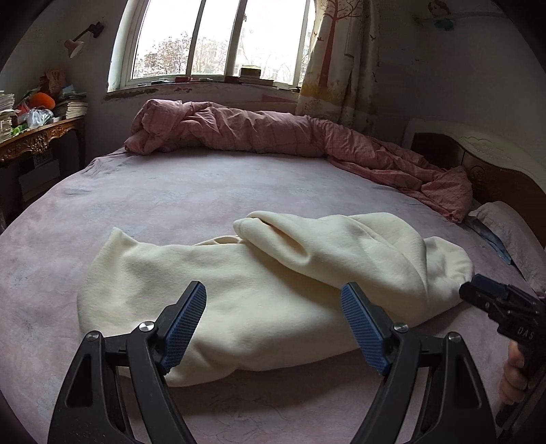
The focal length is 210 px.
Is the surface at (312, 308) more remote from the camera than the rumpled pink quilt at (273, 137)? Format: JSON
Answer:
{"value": false}
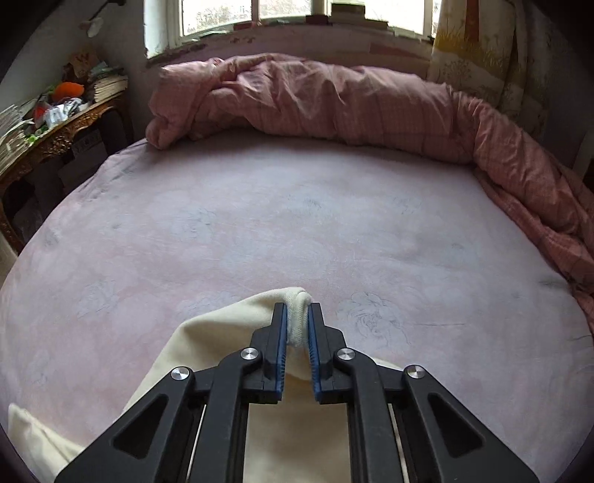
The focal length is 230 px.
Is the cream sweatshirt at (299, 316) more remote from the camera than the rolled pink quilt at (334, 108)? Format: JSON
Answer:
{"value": false}
